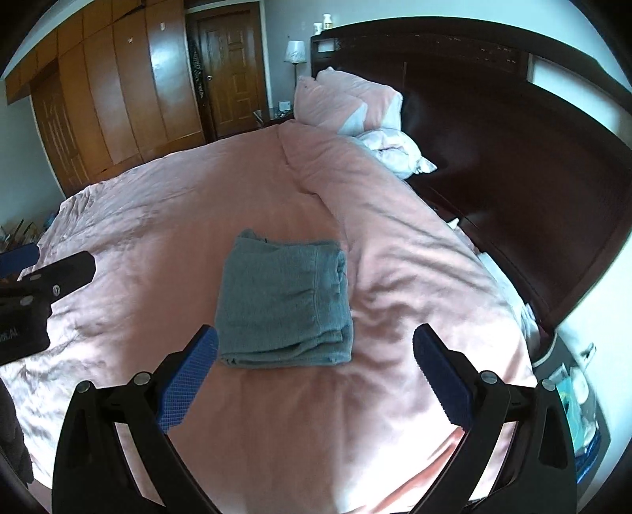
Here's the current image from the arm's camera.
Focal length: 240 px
Operator: Can you tell how far the point at (476, 101) is from the camera? Roughly is fine.
Robot: The point at (476, 101) sits about 18 inches away.
Operator: Is the point at (463, 231) in excess of 20 inches from the lens? Return a boolean.
Robot: True
Operator: how much farther is the point at (152, 143) compared to the point at (476, 172)
Roughly is fine.
Robot: Something like 62 inches.
Operator: Camera-to-point at (339, 410) range? Roughly is fine.
Robot: Close to 13 inches.
